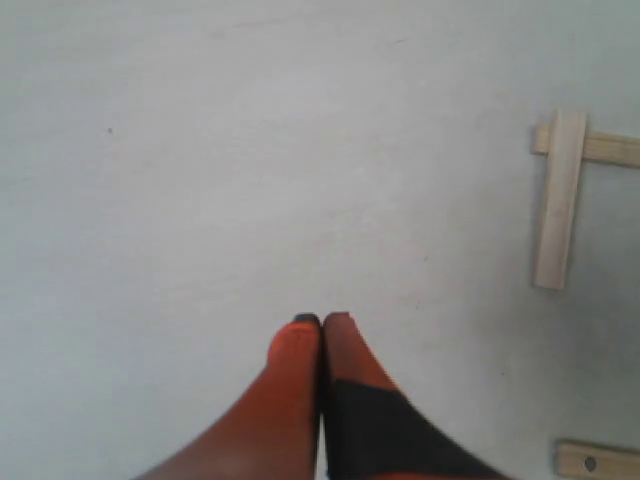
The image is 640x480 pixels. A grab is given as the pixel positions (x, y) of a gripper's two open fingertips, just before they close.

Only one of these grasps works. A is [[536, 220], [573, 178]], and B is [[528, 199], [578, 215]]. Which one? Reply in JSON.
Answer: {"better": "B", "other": "too_narrow"}

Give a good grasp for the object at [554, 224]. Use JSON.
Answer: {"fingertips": [[526, 193], [583, 205]]}

